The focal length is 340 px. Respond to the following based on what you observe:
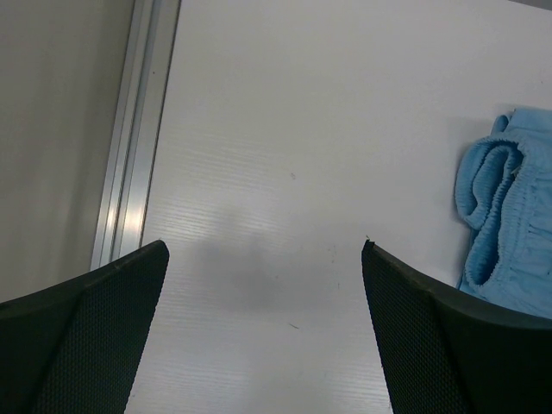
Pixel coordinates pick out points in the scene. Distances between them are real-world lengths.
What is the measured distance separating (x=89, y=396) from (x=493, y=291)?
41.9 centimetres

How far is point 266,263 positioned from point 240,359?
108 millimetres

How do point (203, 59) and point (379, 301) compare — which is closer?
point (379, 301)

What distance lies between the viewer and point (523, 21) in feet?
1.482

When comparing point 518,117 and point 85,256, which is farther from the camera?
point 518,117

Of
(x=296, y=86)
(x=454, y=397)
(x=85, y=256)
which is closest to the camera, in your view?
(x=454, y=397)

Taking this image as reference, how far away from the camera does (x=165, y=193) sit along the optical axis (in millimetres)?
369

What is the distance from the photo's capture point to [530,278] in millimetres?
405

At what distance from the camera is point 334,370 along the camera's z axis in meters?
0.383

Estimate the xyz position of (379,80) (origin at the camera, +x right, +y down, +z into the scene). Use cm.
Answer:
(12.7, -15.9, 41.3)

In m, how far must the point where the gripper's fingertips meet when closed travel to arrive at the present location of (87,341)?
0.078

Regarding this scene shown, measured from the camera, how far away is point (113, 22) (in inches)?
14.57

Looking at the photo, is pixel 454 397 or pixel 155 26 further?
pixel 155 26

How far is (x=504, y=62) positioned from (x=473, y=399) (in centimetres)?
51.2

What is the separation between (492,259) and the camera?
1.259 ft

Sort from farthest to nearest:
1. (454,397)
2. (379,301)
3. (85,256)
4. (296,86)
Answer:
(296,86) > (85,256) > (379,301) > (454,397)

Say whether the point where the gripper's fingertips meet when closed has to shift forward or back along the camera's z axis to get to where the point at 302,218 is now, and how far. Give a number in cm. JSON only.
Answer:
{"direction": "forward", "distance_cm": 23.9}

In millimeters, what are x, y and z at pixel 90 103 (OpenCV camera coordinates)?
(-199, -114, 360)

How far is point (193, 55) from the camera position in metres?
0.383

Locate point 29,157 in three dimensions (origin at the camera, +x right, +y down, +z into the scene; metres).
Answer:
(-0.256, -0.055, 0.349)

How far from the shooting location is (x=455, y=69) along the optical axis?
0.430 m

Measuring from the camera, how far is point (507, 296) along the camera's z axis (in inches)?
15.66

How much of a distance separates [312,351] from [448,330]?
1.098ft

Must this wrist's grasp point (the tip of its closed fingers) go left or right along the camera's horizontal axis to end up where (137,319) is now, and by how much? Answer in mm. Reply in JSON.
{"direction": "left", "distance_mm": 42}

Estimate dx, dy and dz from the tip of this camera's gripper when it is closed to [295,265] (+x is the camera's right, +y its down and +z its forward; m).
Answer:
(0.028, 0.046, 0.235)

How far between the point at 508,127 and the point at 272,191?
12.14 inches

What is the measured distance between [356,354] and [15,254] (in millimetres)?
381
